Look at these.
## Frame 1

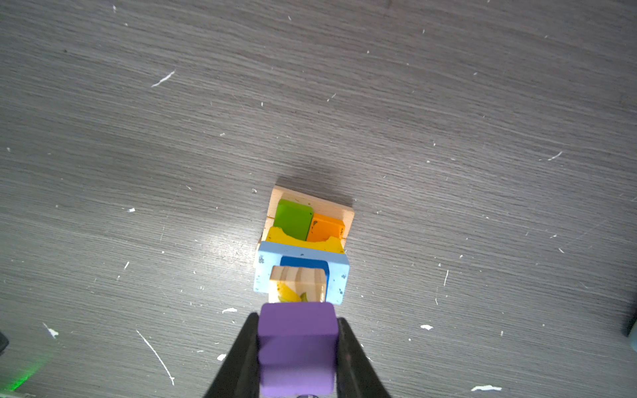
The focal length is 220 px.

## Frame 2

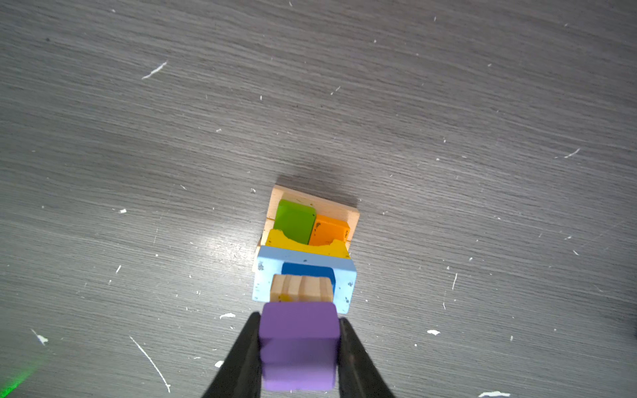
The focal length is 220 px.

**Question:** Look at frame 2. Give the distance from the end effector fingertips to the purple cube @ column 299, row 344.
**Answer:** 1.9 centimeters

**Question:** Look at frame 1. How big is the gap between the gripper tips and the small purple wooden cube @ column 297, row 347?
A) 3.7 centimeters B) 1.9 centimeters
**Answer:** B)

